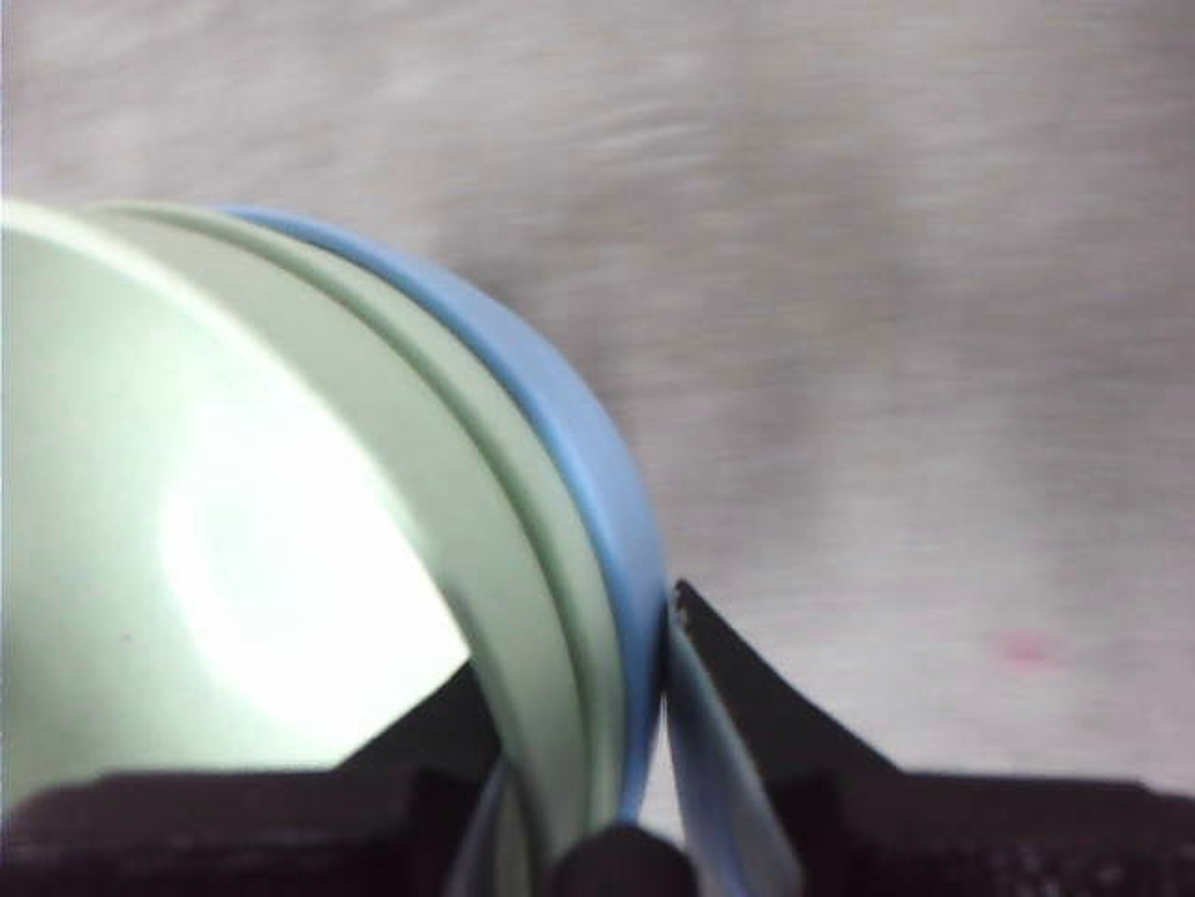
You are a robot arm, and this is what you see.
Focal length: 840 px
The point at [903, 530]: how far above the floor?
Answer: Its height is 0.0 cm.
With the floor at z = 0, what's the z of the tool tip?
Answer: I'd estimate 9.0 cm.
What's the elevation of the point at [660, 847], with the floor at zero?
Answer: It's 14.9 cm up.
